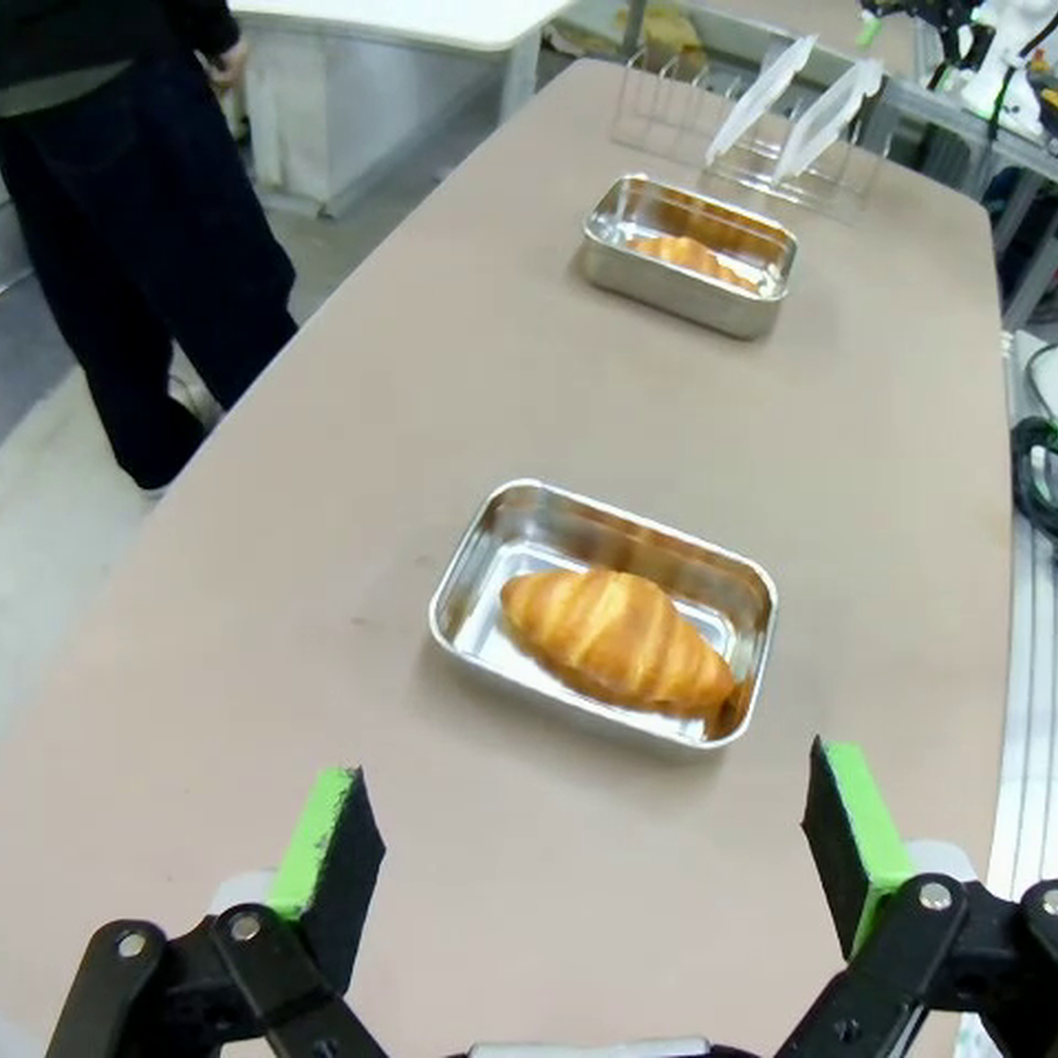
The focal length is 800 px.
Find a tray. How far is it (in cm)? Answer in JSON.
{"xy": [532, 527], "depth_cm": 50.4}
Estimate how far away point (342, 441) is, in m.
0.549
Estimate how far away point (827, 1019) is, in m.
0.076
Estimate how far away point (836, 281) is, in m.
0.751
